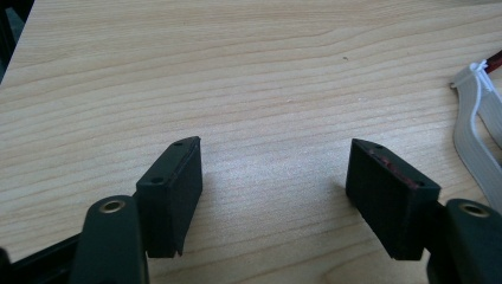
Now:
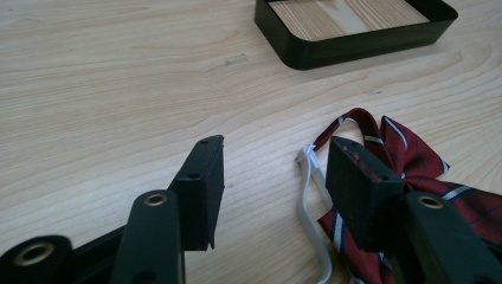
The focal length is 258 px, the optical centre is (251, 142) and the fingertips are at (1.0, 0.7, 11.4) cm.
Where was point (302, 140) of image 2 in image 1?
[456, 66]
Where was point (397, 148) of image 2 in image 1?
out of view
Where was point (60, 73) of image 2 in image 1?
out of view
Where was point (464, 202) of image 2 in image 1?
out of view
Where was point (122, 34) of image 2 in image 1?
out of view
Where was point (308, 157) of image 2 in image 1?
[477, 77]
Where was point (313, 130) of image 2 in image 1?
[471, 57]
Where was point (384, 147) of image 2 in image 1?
out of view
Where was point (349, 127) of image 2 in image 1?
out of view
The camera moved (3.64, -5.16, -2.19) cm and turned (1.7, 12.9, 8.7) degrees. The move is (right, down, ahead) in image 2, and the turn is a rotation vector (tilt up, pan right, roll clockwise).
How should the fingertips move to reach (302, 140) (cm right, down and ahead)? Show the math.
Same point in image 1: (456, 66)
Lens distortion: small
Without the rotation = (456, 66) rotated by (-1.7, -12.9, -8.7) degrees = (363, 61)
Shift in y = 61 - 140 = -79 px
Pixels from centre = 61 - 142 = -81 px
Depth = (focal length * move down - pixels from centre * move ahead) / shift = (258 * (-5.16) - (-81) * (-2.19)) / (-79) = (-1331.28 - 177.39) / (-79) = -1508.67 / (-79) = 19.1 cm
Right of the camera = (x - centre x) * depth / focal length = (302 - 251) * 19.1 / 258 = 3.8 cm
Down from the camera = (y - centre y) * depth / focal length = (140 - 142) * 19.1 / 258 = -0.1 cm
Offset = (right, down, depth) - fingertips = (3.8, -0.1, 19.1) - (1.0, 0.7, 11.4) = (2.8, -0.8, 7.7) cm
Between the fingers? no
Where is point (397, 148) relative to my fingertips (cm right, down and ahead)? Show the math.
Same point in image 1: out of view, so can't triangulate
Depth ~ 18.4 cm
Right of the camera = (x - centre x) * depth / focal length = (397 - 251) * 18.4 / 258 = 10.4 cm
Down from the camera = (y - centre y) * depth / focal length = (148 - 142) * 18.4 / 258 = 0.4 cm
Offset = (right, down, depth) - fingertips = (10.4, 0.4, 18.4) - (1.0, 0.7, 11.4) = (9.4, -0.3, 7.0) cm
Between the fingers? no
